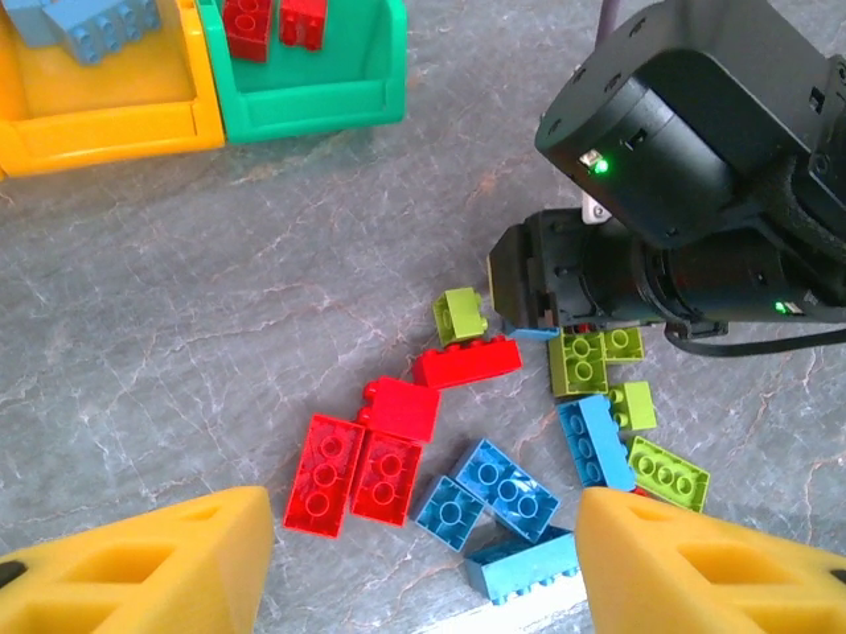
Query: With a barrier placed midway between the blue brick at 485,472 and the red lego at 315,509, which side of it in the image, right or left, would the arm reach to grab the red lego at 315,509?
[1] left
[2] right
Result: [1] left
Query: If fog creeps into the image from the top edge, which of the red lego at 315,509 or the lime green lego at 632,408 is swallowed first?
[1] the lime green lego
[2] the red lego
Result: [1] the lime green lego
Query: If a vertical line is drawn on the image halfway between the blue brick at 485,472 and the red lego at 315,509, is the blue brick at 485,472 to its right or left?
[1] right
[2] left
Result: [1] right
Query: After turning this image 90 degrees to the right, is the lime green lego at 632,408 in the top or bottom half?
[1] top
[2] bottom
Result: [2] bottom
